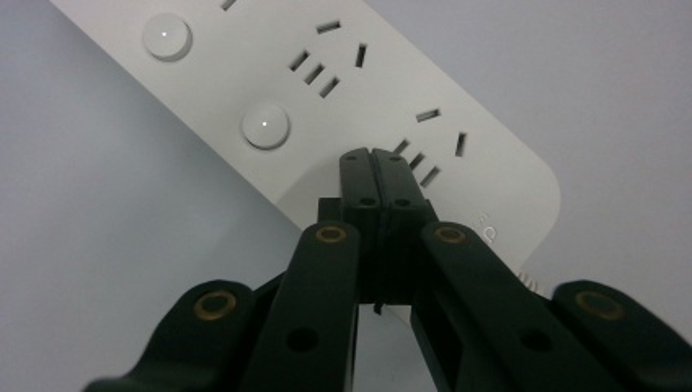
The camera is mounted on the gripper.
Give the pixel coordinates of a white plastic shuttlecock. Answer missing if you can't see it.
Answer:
missing
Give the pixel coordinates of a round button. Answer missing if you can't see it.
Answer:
[265, 126]
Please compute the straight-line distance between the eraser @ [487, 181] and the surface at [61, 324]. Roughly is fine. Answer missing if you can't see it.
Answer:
missing
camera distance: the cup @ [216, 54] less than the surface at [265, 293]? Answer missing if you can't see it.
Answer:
missing
